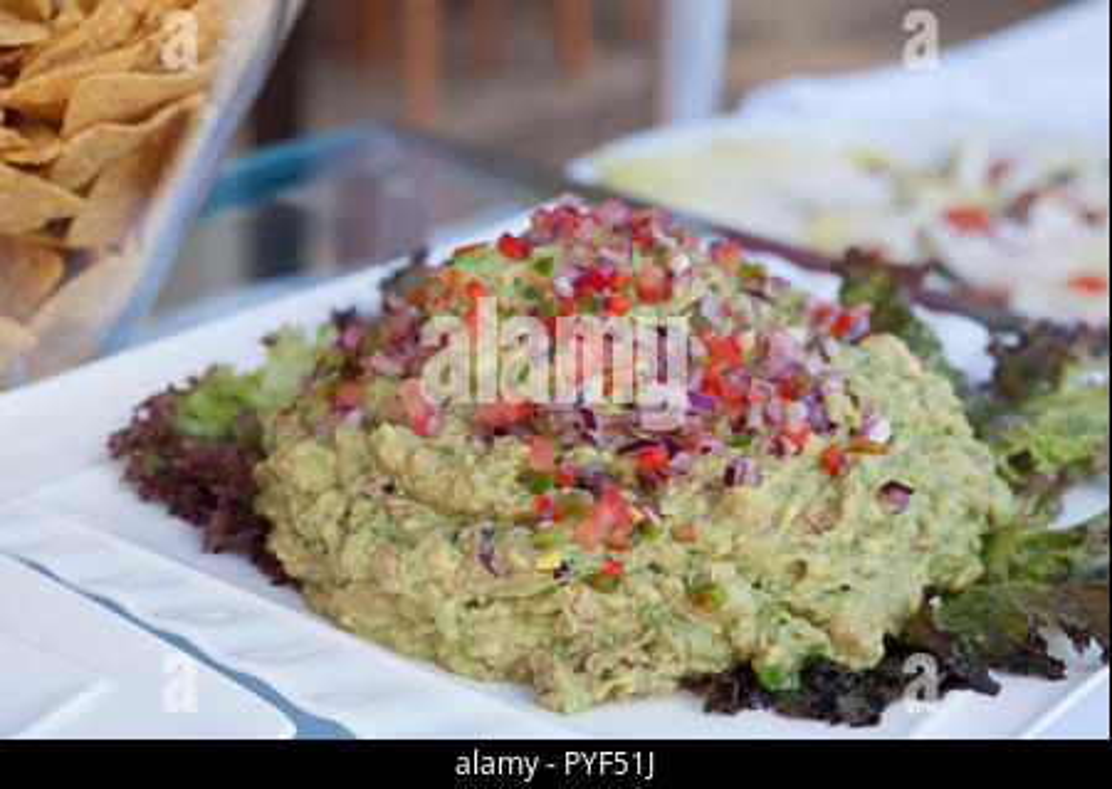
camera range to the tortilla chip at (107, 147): 0.684 metres.
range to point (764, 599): 0.625 metres.
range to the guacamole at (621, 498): 0.617 metres.
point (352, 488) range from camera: 0.643 metres.
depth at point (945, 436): 0.693 metres.
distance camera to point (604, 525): 0.611 metres.
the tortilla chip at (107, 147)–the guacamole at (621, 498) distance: 0.207 metres.
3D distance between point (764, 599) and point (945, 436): 0.106 metres.
